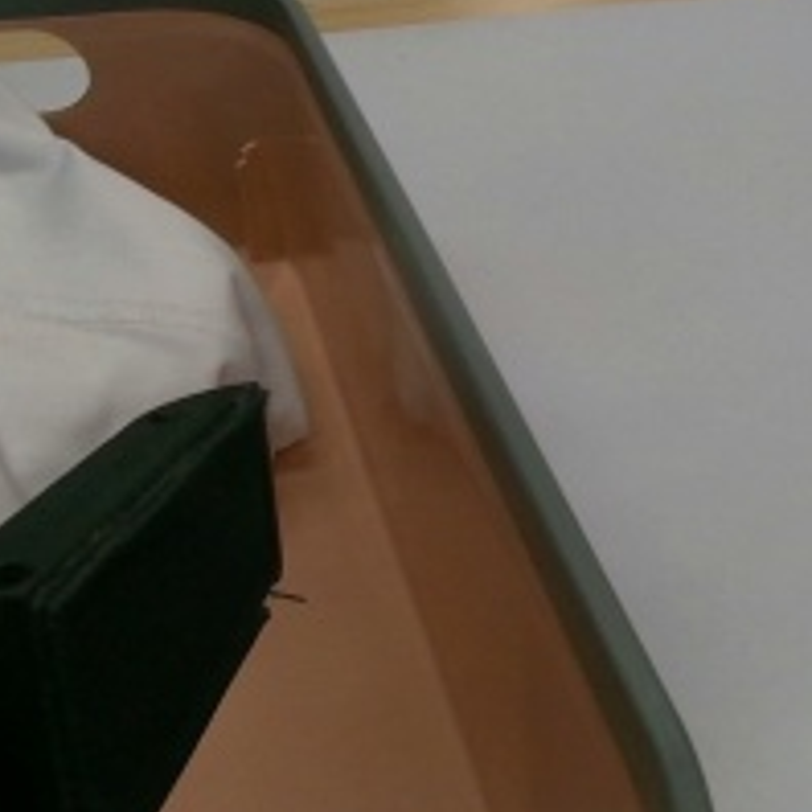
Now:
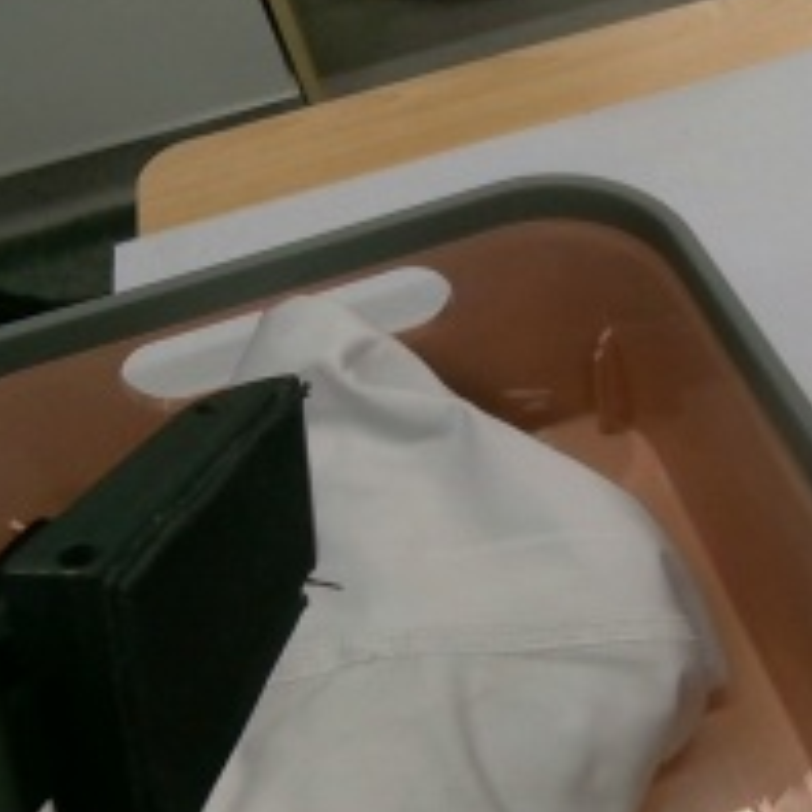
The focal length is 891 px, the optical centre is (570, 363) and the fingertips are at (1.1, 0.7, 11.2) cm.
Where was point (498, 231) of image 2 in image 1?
[135, 14]
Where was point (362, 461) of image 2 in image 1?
out of view
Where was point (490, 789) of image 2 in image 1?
out of view
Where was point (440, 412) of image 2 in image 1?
[39, 146]
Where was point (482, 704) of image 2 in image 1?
out of view
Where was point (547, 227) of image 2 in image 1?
[187, 18]
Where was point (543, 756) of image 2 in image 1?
[52, 399]
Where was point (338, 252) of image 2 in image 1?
out of view
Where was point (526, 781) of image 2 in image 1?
[27, 415]
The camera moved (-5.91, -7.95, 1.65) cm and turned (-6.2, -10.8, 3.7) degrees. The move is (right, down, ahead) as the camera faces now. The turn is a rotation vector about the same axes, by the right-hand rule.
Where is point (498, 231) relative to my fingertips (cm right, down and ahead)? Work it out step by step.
In image 1: (135, 14)
Lens distortion: small
With the camera's turn undone = (135, 14) rotated by (6.2, 10.8, -3.7) degrees = (289, -49)
Disparity in y = -49 - 231 = -280 px
Pixels from centre = -49 - 363 = -412 px
Depth = (focal length * move down - pixels from centre * move ahead) / disparity = (891 * (-7.95) - (-412) * 1.65) / (-280) = (-7083.45 - (-679.8)) / (-280) = -6403.65 / (-280) = 22.9 cm
Right of the camera = (x - centre x) * depth / focal length = (498 - 570) * 22.9 / 891 = -1.9 cm
Down from the camera = (y - centre y) * depth / focal length = (231 - 363) * 22.9 / 891 = -3.4 cm
Offset = (right, down, depth) - fingertips = (-1.9, -3.4, 22.9) - (1.1, 0.7, 11.2) = (-3.0, -4.1, 11.7) cm
Would closing now pinch that exact spot? no
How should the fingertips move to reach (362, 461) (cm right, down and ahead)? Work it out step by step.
In image 1: out of view, so can't triangulate
Depth by eye ~ 20.2 cm
Right of the camera = (x - centre x) * depth / focal length = (362 - 570) * 20.2 / 891 = -4.7 cm
Down from the camera = (y - centre y) * depth / focal length = (461 - 363) * 20.2 / 891 = 2.2 cm
Offset = (right, down, depth) - fingertips = (-4.7, 2.2, 20.2) - (1.1, 0.7, 11.2) = (-5.8, 1.5, 9.0) cm
Would closing now pinch that exact spot? no
